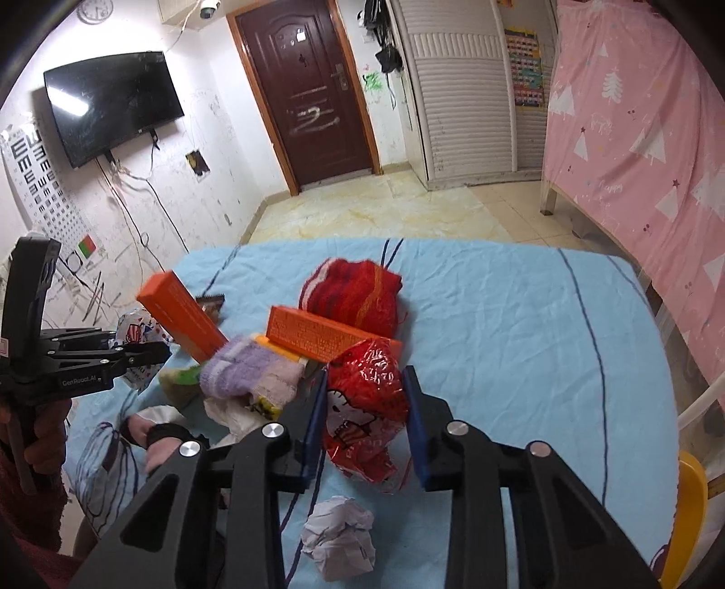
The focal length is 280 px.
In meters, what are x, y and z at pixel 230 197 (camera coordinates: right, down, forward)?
(-1.045, -0.873, 1.875)

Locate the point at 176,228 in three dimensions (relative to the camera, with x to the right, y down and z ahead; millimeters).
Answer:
(-1026, -446, 1229)

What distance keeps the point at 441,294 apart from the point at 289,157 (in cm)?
261.5

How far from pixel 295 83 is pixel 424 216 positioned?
166.5cm

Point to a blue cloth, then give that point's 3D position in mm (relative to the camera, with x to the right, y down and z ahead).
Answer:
(521,317), at (110, 6, 172)

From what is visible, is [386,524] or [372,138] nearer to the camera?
[386,524]

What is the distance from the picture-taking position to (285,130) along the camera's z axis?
6.799ft

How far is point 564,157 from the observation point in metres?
1.081

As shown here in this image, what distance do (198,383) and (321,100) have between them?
257.2 cm

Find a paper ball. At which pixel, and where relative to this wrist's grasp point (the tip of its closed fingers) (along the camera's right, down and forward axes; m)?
(340, 535), offset (-0.011, 0.058, -0.041)

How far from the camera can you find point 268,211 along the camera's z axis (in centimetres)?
242.2

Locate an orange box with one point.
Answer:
[326,335]

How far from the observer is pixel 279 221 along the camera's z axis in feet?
7.160

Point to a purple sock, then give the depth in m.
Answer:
(249, 367), 0.143 m

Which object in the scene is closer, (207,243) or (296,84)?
(207,243)

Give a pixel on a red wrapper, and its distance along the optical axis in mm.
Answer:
[363, 408], 105 mm

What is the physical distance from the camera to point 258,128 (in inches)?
78.45

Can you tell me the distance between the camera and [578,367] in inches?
5.34

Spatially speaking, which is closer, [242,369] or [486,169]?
[242,369]

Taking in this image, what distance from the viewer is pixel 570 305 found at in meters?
0.166

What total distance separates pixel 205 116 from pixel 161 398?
7.395ft

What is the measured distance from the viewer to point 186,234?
1312 millimetres
